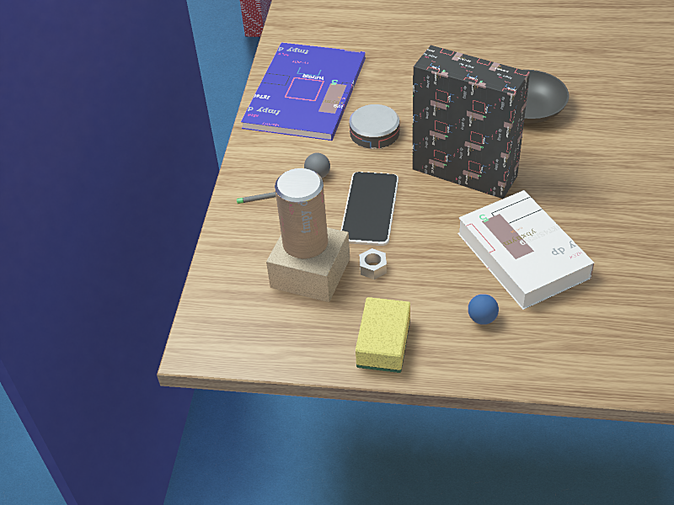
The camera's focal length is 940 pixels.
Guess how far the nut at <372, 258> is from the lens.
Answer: The camera is 1.41 m from the nut at <372, 258>.
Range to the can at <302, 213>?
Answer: Approximately 1.28 m.
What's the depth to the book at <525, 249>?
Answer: 1.37 m, roughly.
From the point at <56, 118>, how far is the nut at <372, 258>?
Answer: I'd say 0.53 m.
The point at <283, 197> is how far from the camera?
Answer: 1.26 m from the camera.
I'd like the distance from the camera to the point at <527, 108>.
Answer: It's 1.64 m away.
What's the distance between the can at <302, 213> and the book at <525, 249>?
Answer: About 0.34 m.
